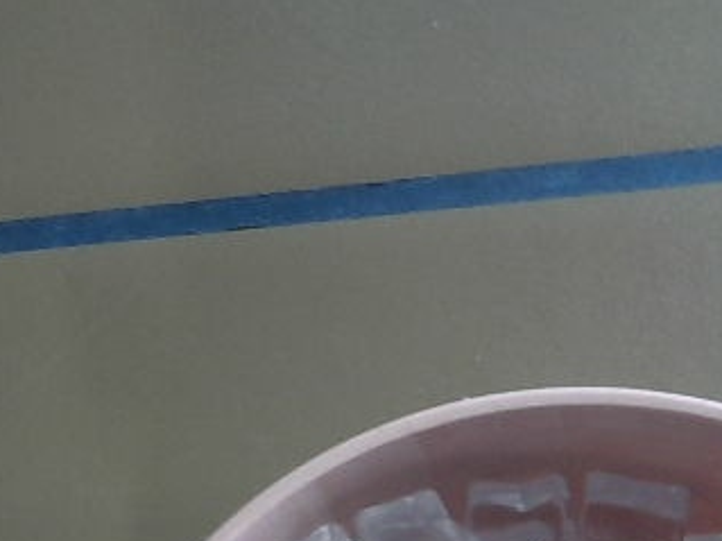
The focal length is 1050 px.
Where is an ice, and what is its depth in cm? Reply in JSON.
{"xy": [632, 519], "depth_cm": 24.1}
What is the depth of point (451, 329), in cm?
29.7
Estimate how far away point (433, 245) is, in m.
0.300
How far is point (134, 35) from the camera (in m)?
0.318
